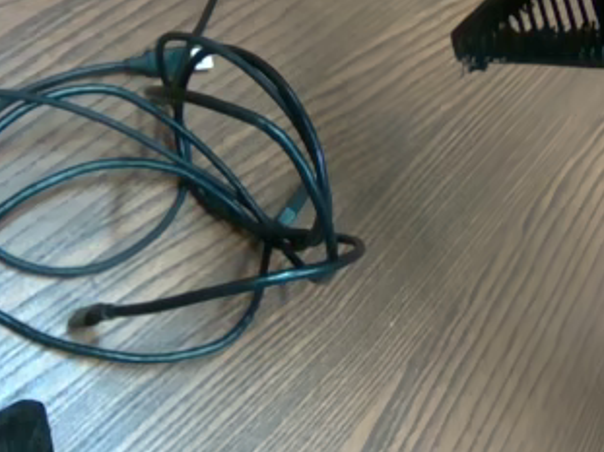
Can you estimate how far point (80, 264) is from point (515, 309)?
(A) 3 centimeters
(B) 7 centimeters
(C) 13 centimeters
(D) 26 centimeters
D
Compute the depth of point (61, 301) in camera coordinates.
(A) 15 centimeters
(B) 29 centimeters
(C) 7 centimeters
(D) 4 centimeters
B
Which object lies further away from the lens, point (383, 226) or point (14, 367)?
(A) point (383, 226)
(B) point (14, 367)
A
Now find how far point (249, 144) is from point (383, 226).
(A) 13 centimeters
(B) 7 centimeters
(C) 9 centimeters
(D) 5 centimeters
C
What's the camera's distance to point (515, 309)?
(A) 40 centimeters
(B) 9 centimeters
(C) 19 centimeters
A
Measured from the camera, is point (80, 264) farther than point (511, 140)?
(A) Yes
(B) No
B
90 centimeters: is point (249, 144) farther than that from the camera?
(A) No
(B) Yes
A
